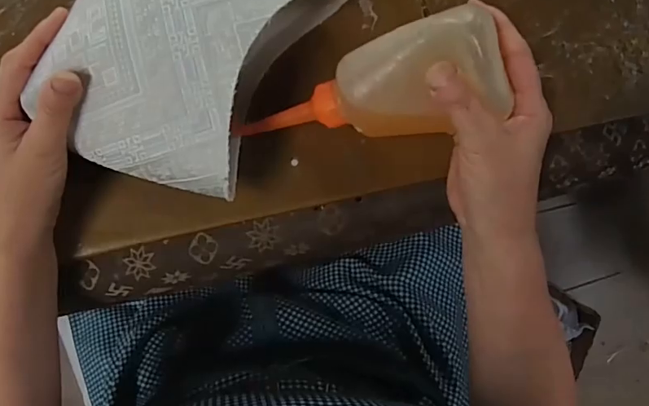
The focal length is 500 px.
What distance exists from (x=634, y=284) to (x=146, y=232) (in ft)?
3.884

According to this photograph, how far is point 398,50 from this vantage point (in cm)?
28.0

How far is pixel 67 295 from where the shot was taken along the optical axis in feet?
1.099

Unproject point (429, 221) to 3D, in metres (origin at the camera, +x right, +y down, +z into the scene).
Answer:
(0.080, 0.013, 0.374)

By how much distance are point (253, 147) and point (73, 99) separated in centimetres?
12.8

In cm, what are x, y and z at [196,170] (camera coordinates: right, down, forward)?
(-7.6, -2.0, 29.0)

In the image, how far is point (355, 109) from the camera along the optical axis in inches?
11.77

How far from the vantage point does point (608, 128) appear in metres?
0.370

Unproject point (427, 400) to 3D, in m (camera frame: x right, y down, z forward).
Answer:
(0.096, 0.176, 0.421)

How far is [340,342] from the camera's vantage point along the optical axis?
1.653ft

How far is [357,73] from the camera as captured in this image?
292mm

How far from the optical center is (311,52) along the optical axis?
14.23 inches

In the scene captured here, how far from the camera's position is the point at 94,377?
51.8 cm

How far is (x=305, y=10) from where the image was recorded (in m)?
0.345
